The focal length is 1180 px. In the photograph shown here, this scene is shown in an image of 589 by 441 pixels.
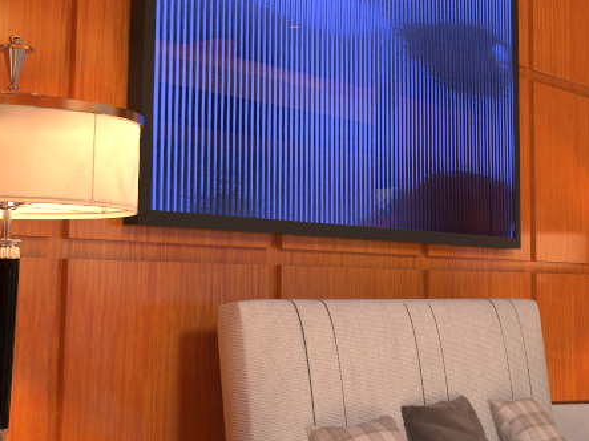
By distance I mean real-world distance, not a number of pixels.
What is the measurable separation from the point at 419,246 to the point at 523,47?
1145 mm

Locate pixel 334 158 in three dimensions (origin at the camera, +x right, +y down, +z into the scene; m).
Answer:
(0.13, -0.19, 3.70)

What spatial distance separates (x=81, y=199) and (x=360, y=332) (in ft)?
5.22

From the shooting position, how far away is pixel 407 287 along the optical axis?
160 inches

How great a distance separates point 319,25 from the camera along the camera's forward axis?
3660mm

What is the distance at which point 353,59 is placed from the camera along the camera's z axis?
379 cm

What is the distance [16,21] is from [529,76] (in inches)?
102

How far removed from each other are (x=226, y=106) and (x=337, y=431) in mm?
942

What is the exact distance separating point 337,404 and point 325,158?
2.64 ft

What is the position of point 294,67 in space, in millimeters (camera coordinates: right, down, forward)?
(0, -465, 3560)

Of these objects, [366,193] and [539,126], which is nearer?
[366,193]

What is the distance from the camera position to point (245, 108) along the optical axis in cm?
339

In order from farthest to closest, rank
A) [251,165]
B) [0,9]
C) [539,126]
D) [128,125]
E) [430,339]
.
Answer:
[539,126] > [430,339] > [251,165] > [0,9] > [128,125]

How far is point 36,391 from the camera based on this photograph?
2.88m

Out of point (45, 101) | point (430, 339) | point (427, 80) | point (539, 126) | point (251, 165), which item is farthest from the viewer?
point (539, 126)

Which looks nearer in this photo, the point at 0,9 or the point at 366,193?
the point at 0,9

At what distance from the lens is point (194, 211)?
322 centimetres

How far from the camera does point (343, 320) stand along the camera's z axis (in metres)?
3.37

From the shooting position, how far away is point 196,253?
333 cm

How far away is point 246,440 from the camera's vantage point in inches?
120

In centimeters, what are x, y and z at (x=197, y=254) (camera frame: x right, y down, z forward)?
(-27, 9, 333)

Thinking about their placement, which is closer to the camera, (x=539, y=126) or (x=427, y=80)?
(x=427, y=80)

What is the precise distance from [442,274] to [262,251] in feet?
3.11
